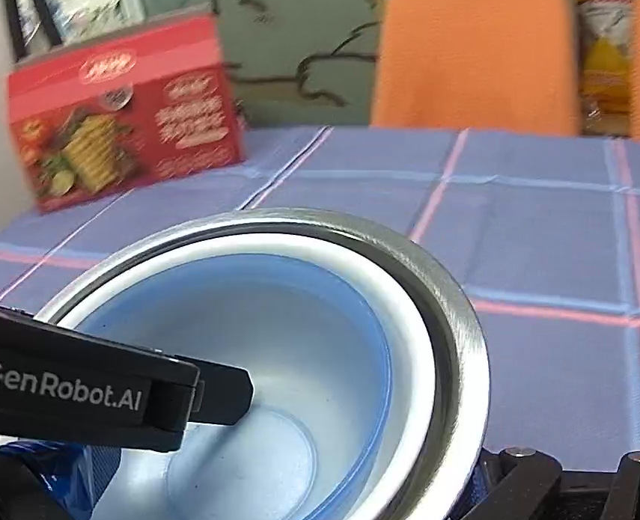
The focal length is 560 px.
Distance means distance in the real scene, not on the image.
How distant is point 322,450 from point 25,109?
49.0 cm

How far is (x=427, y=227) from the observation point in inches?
15.37

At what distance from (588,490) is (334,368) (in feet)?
0.244

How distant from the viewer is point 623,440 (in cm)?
21.1

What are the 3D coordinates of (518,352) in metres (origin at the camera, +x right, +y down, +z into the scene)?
(0.102, 0.046, 0.271)

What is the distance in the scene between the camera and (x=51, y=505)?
6.9 cm

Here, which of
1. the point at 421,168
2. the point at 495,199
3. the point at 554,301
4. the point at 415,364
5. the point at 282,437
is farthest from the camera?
the point at 421,168

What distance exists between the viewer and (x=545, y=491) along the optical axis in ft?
0.254

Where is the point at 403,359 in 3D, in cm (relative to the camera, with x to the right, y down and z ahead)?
(1.8, 2.1, 11.8)

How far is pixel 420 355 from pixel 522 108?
0.834m

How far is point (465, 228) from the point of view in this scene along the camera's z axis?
38.0 cm

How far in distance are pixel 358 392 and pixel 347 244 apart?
39 millimetres

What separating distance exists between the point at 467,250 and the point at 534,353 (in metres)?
0.105

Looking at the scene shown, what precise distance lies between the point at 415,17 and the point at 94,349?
3.113ft

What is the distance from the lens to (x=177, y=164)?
0.534m

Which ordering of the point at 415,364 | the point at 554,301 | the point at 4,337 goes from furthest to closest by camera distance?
1. the point at 554,301
2. the point at 415,364
3. the point at 4,337

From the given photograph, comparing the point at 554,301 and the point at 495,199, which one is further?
the point at 495,199

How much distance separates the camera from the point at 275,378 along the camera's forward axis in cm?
15.1

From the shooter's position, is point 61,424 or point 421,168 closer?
point 61,424

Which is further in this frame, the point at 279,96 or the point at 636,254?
the point at 279,96

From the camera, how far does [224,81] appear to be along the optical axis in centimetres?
50.9

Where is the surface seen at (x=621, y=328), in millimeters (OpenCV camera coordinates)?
(165, 35, 271)

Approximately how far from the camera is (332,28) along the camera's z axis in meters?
1.473
